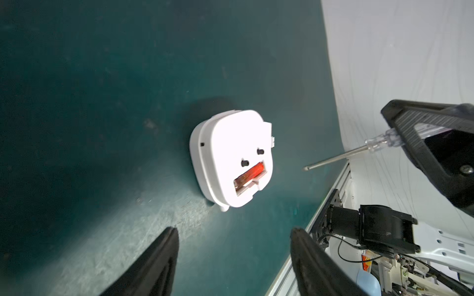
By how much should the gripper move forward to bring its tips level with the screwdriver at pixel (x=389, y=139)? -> ~7.8 cm
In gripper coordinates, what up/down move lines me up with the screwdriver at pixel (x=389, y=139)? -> Up: 2.2 cm
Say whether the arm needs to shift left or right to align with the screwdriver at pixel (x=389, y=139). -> Right
